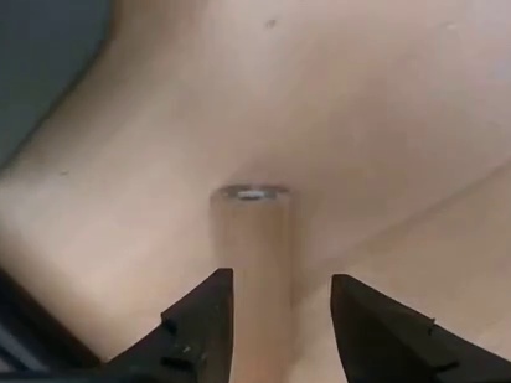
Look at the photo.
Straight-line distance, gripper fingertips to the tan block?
approximately 2.8 cm
